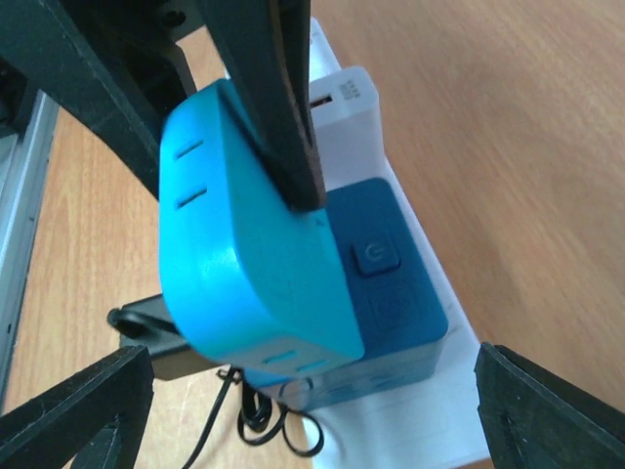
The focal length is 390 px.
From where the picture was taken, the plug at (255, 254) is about 64 mm away.
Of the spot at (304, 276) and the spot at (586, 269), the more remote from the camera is the spot at (586, 269).
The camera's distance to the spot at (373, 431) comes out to 145 mm.
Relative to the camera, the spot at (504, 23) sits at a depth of 288 mm.
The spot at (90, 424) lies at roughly 70 mm from the camera.
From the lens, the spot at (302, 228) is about 90 mm away.
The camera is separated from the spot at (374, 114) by 163 mm.
